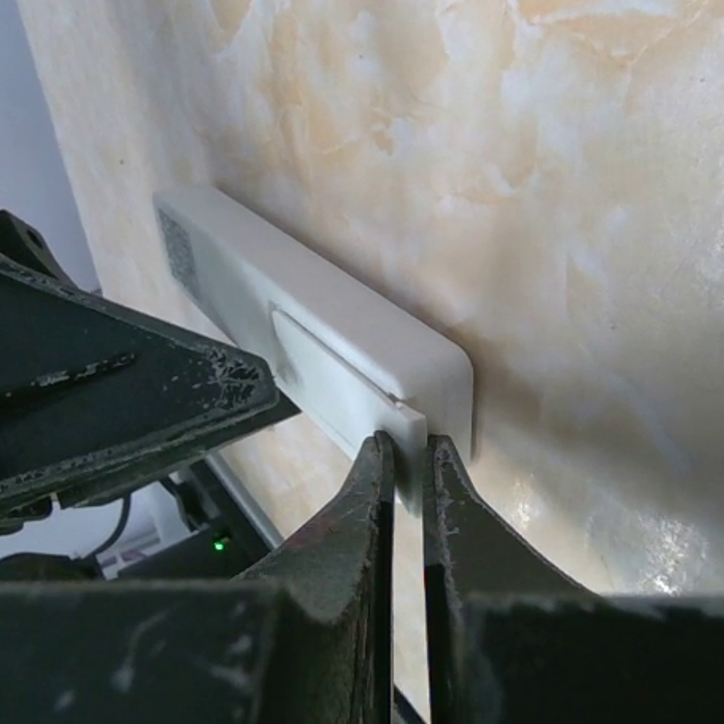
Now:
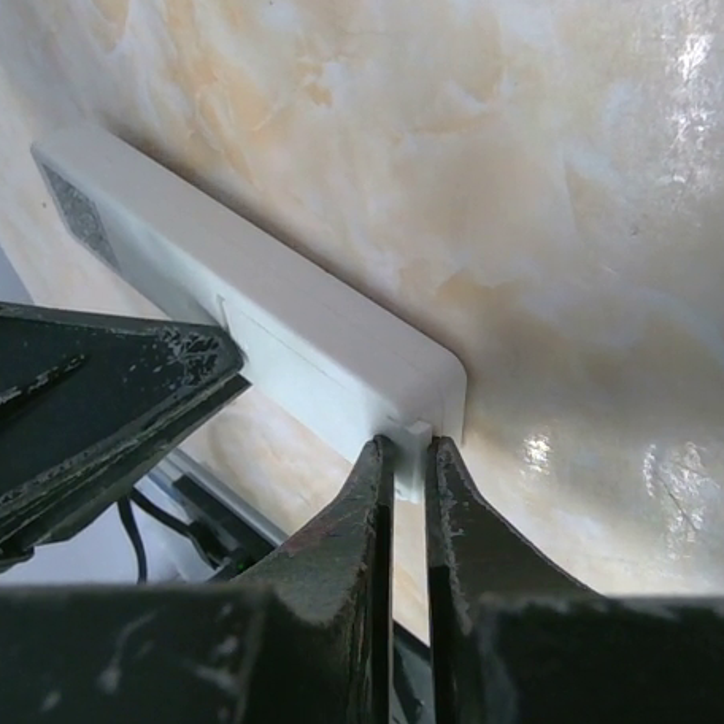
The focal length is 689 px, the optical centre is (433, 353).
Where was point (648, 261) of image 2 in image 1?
[618, 353]
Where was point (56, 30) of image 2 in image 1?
[174, 21]
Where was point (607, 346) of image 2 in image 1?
[573, 416]
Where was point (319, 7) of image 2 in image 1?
[400, 73]
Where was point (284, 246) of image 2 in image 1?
[325, 259]
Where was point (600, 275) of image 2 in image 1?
[579, 355]
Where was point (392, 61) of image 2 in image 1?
[449, 133]
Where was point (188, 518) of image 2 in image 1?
[178, 478]
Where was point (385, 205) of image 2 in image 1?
[417, 248]
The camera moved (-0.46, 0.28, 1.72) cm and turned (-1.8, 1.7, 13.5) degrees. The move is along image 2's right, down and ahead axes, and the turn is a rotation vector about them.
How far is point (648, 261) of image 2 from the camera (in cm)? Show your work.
Match in image 1: (618, 353)
Lens distortion: small
Corrected for the turn = (618, 353) rotated by (1.8, -1.7, -13.5) degrees = (589, 291)
Disparity in x = 589 - 648 = -59 px
Pixels from centre = 589 - 433 = 156 px
Depth = (focal length * move right - pixels from centre * move ahead) / disparity = (689 * (-0.46) - 156 * 1.72) / (-59) = (-316.94 - 268.32) / (-59) = -585.26 / (-59) = 9.9 cm
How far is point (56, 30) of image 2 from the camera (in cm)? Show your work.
Match in image 1: (174, 21)
Lens distortion: small
Corrected for the turn = (174, 21) rotated by (1.8, -1.7, -13.5) degrees = (71, 64)
Disparity in y = 64 - 30 = 34 px
Pixels from centre = 64 - 353 = -289 px
Depth = (focal length * move down - pixels from centre * move ahead) / disparity = (689 * 0.28 - (-289) * 1.72) / 34 = (192.92 - (-497.08)) / 34 = 690 / 34 = 20.3 cm
